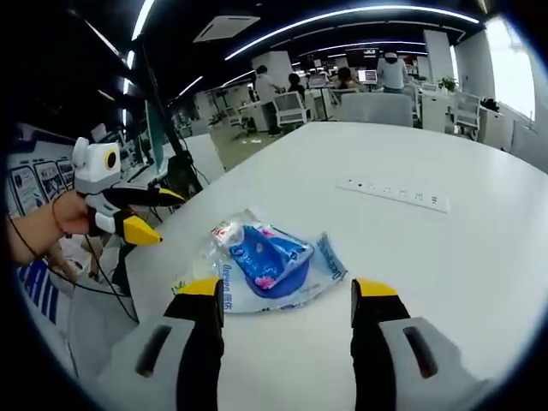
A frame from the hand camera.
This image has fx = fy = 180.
**Question:** pixel [293, 287] further from lens than the white power strip at [390, 194]
**Answer:** No

**Question:** What's the difference between how far pixel [293, 75] is and how far the blue pouch at [265, 257] is from the camera (inches)? Use a full sentence.
**Answer:** Pixel [293, 75] is farther from the camera than the blue pouch at [265, 257] by 89.1 inches.

**Question:** What's the camera's distance to pixel [158, 266] (inches)? Use a full sentence.
**Answer:** The distance from the camera to pixel [158, 266] is 14.2 inches.

**Question:** Which is the far one, pixel [433, 240] or pixel [318, 107]? Use a full sentence.
**Answer:** Given pixel [433, 240] and pixel [318, 107], the farther one from the lens is pixel [318, 107].

